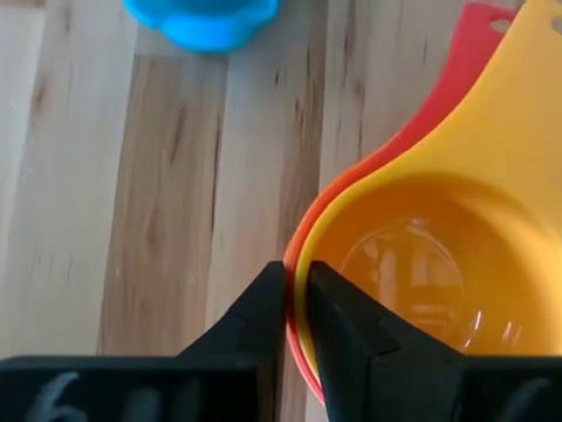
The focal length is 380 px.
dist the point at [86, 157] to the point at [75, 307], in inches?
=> 2.6
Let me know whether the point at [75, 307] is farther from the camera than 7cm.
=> Yes.
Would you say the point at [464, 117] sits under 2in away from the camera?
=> No.
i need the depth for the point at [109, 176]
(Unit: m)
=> 0.164
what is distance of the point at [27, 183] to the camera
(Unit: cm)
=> 16.1
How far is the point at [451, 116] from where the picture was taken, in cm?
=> 10.4
